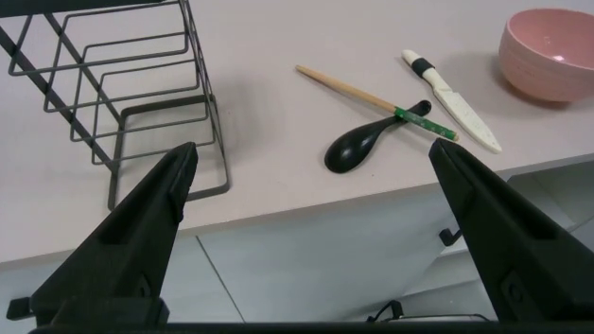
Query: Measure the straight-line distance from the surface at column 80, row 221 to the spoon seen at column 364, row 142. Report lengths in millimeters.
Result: Roughly 291 mm.
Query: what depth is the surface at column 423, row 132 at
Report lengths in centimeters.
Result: Roughly 36.6 cm.
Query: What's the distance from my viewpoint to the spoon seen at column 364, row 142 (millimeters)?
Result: Roughly 324 mm.
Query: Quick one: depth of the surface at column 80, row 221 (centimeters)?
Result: Roughly 29.3 cm.
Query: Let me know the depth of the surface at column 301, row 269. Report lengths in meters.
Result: Roughly 0.464 m.
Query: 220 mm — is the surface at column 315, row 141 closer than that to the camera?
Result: No.
